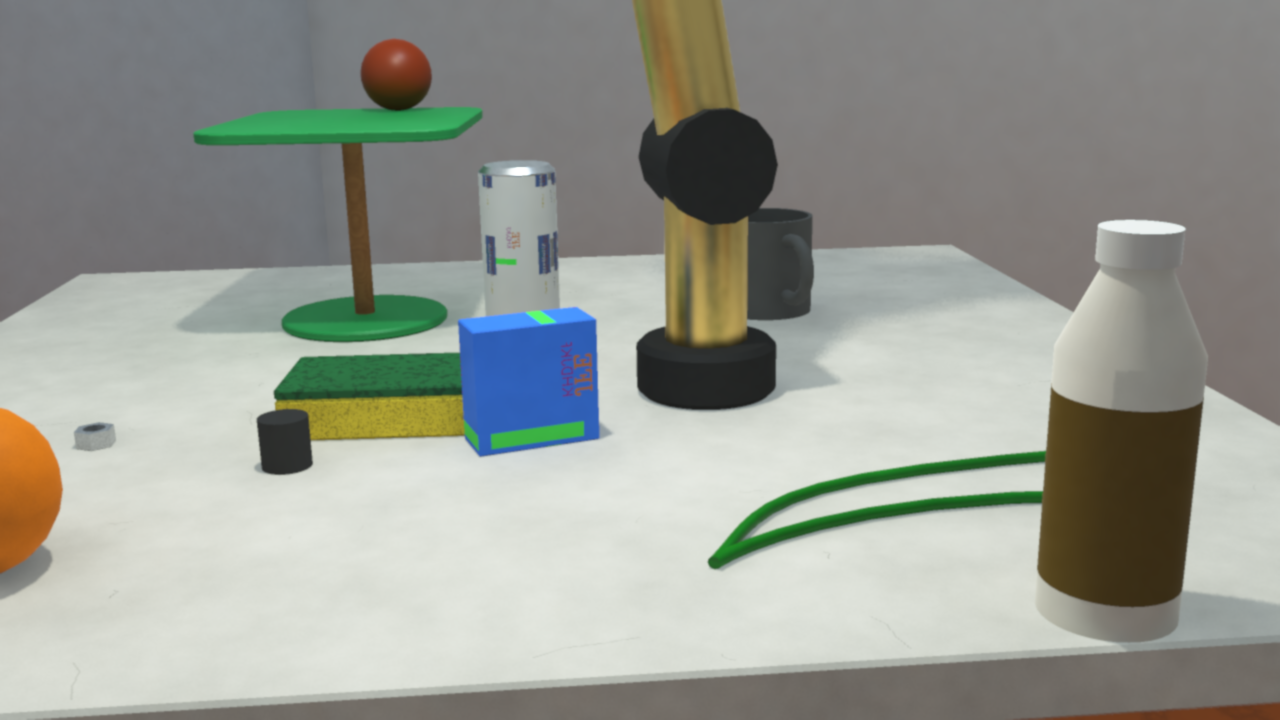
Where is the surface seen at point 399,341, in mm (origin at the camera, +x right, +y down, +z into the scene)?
(-180, -14, 929)

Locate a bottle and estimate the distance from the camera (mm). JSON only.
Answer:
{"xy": [1122, 443], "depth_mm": 456}

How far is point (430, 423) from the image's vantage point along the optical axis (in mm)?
715

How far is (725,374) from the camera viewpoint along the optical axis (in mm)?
749

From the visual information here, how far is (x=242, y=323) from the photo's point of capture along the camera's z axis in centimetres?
99.1

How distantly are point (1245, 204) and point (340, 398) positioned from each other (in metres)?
2.552

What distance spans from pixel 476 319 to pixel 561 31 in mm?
3173

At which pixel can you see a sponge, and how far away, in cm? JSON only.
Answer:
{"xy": [376, 395], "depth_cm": 70.9}

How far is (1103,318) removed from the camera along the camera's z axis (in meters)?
0.457

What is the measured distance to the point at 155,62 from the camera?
3.886 metres

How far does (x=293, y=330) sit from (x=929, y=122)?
2.454 metres

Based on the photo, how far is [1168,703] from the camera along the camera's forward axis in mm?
482

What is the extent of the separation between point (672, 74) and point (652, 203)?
116.68 inches

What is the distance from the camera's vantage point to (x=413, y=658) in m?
0.474

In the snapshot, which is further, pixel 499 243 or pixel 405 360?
pixel 499 243

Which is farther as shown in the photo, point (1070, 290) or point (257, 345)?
point (1070, 290)

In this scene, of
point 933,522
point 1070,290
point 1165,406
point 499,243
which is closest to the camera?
point 1165,406

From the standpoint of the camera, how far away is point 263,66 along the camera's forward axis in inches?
165.92

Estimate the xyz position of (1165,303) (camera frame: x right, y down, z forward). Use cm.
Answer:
(19.0, -2.0, 45.1)
